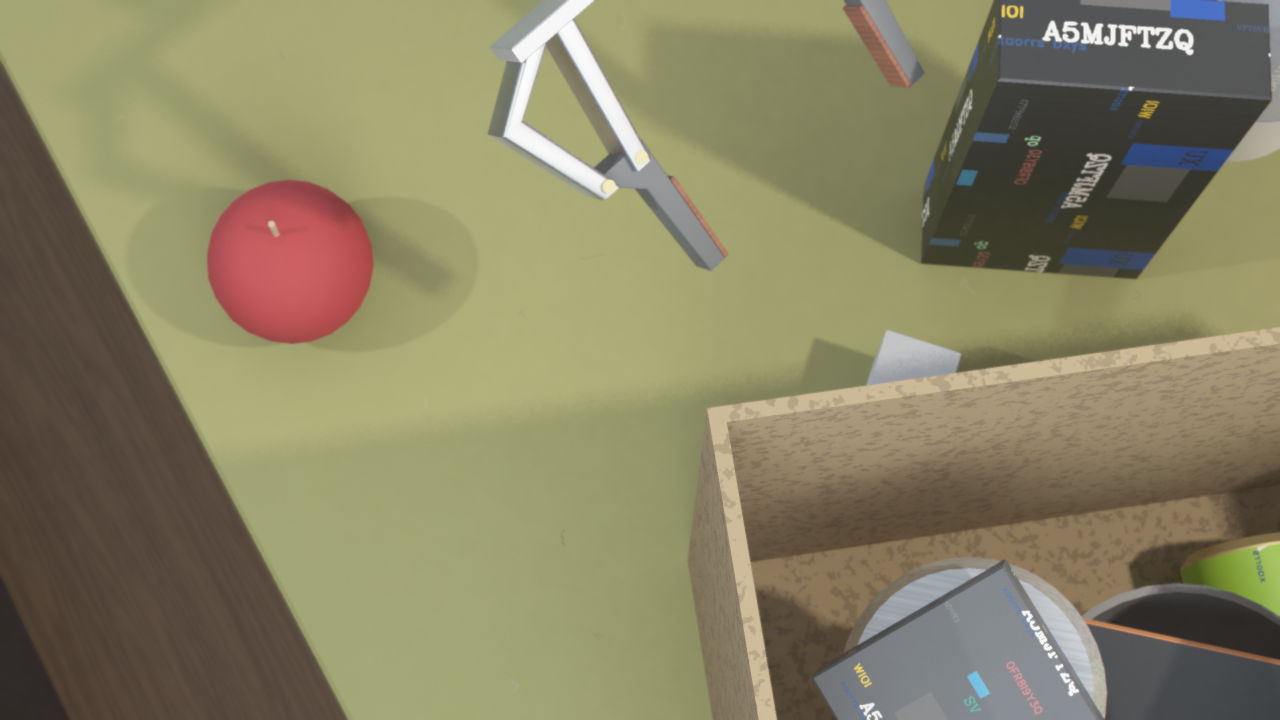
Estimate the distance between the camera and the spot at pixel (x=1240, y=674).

59.7 centimetres

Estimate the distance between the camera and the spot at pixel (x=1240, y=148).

76.9 centimetres

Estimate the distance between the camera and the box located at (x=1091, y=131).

63.3 centimetres

